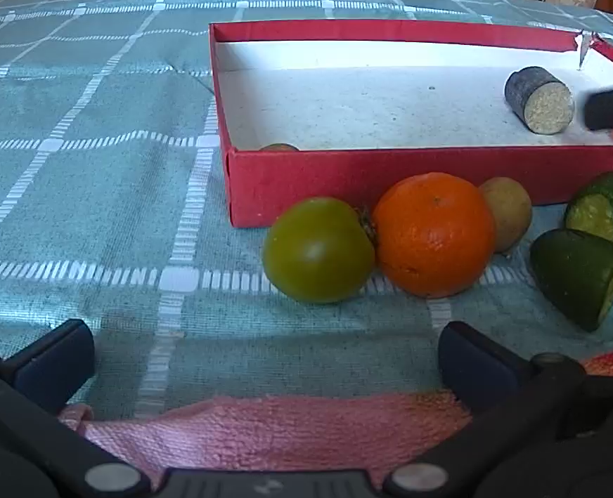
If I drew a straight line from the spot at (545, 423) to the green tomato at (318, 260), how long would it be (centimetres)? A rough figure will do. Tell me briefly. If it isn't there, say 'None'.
~9 cm
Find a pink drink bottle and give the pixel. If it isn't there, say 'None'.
None
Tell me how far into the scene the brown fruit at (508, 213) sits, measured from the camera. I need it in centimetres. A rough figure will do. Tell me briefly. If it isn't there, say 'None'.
Close to 19 cm.
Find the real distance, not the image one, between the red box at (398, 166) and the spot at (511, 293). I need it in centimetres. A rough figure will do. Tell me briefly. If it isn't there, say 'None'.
roughly 6 cm
